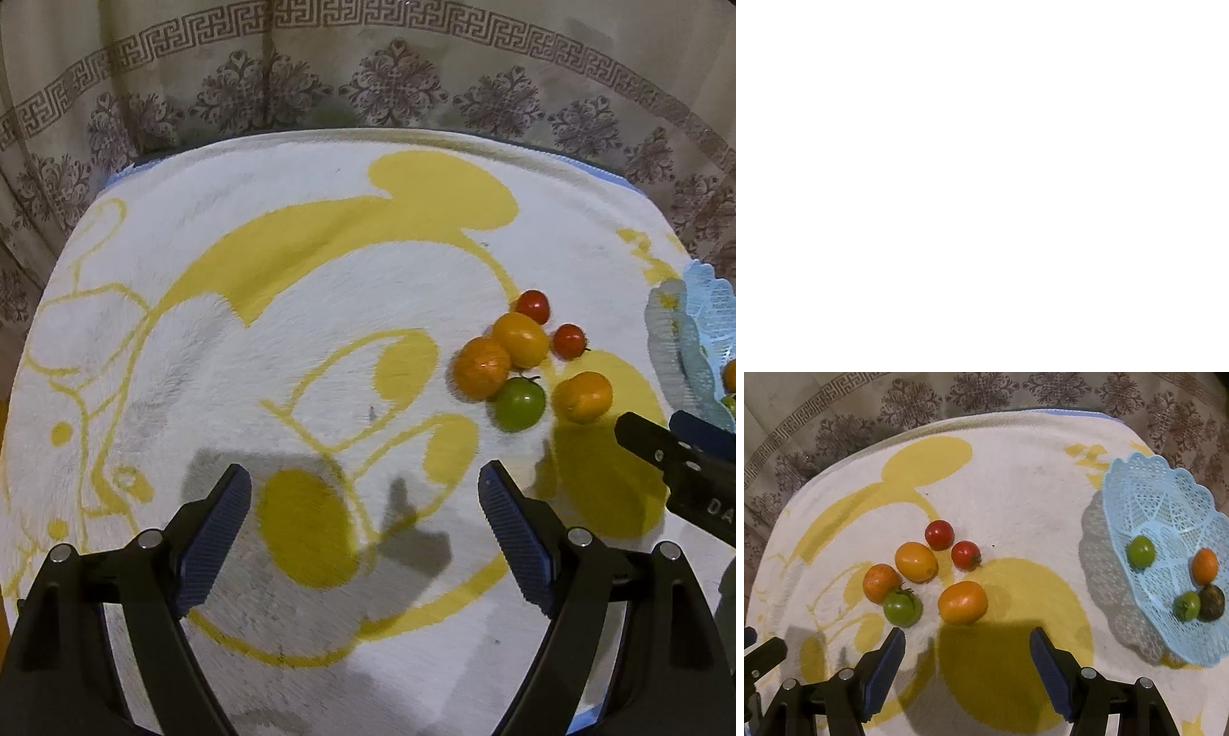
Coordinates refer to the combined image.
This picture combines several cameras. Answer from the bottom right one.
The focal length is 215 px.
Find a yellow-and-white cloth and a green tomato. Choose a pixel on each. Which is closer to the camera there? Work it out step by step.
Yellow-and-white cloth: pixel (1020, 480), depth ~ 22.8 cm
Green tomato: pixel (902, 608), depth ~ 17.8 cm
Depths: 17.8 < 22.8
Closer: green tomato
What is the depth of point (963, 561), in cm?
19.1
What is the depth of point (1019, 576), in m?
0.188
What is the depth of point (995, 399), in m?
0.320
